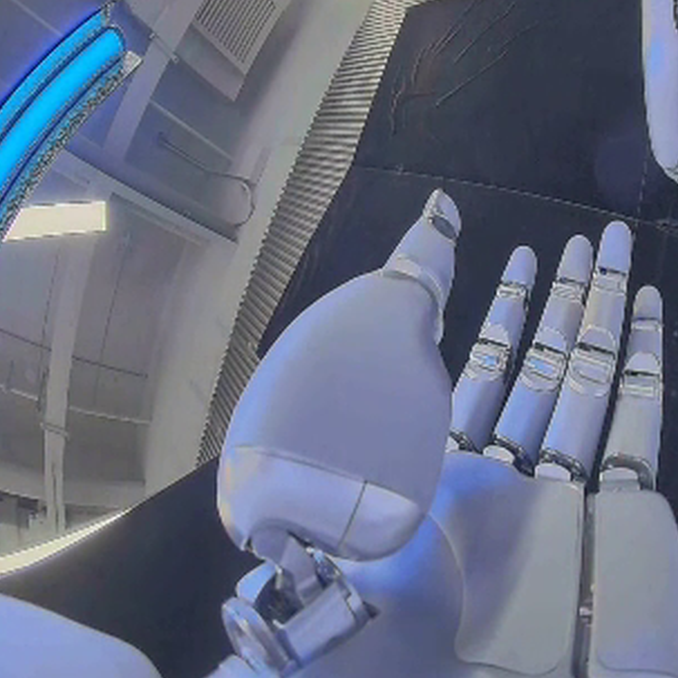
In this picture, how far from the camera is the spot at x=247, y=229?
approximately 174.4 centimetres
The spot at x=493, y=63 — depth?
approximately 75.0 centimetres
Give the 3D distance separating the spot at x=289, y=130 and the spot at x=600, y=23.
approximately 166.7 centimetres
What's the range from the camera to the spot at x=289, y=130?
approximately 168.3 centimetres
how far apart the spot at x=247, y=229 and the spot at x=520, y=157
approximately 151.0 centimetres
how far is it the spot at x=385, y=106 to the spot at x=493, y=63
approximately 48.0 centimetres
